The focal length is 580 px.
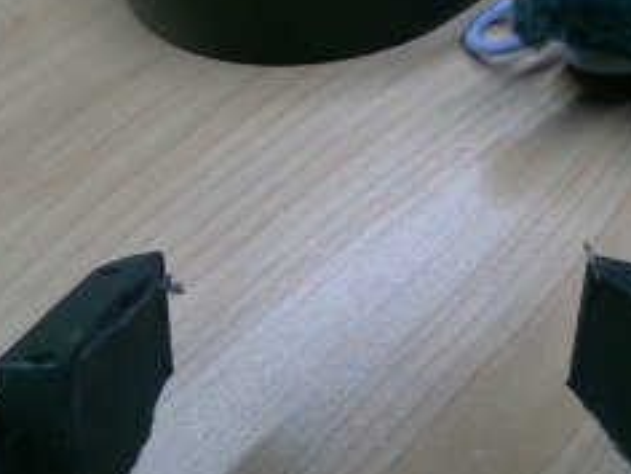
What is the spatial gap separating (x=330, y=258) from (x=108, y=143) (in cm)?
8.2

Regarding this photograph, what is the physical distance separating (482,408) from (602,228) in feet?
0.191

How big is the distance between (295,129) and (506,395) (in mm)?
96

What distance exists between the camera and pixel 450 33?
0.639ft

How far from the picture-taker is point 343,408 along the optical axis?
12.4cm

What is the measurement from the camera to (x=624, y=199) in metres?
0.150

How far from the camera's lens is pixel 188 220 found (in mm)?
158

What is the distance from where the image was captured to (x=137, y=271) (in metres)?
0.091

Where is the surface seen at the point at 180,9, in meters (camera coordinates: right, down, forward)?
(-0.043, -0.073, 0.189)

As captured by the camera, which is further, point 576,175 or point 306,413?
point 576,175

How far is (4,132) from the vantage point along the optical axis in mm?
186

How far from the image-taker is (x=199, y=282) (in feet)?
0.480

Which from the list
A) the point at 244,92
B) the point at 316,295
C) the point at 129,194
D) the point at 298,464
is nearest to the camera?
the point at 298,464

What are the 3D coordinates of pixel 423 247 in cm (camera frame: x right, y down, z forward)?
(2.7, 0.3, 14.6)

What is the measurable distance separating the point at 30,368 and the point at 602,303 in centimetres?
7.7

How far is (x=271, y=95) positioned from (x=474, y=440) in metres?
0.119

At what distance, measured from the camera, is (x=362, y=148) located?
168 millimetres

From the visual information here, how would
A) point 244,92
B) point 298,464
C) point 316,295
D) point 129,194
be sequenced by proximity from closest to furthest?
point 298,464
point 316,295
point 129,194
point 244,92

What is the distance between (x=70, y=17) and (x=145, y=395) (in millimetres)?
184

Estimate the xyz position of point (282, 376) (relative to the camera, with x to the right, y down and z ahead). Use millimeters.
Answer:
(-8, 31, 130)

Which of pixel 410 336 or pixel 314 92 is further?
pixel 314 92

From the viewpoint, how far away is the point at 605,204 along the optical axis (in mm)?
149

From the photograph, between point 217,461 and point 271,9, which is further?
point 271,9
